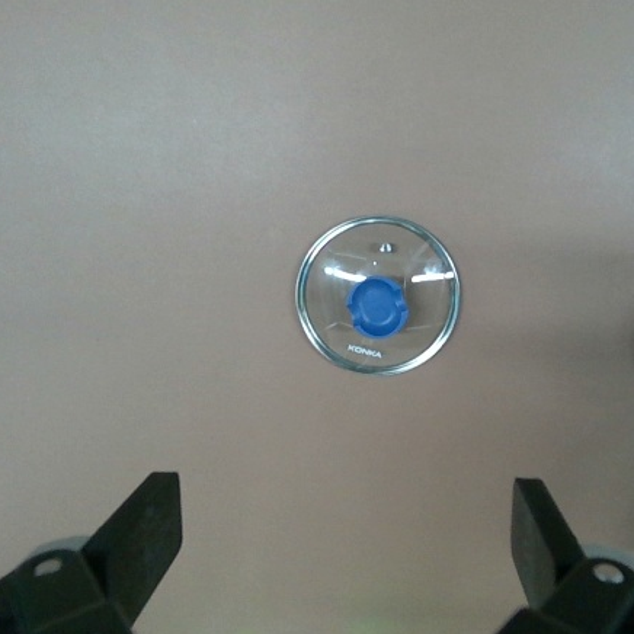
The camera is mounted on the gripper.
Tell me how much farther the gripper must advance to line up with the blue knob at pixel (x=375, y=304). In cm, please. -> Roughly 38.7 cm
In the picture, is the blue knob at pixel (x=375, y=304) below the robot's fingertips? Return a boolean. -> False
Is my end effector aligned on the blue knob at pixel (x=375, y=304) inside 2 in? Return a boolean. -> True
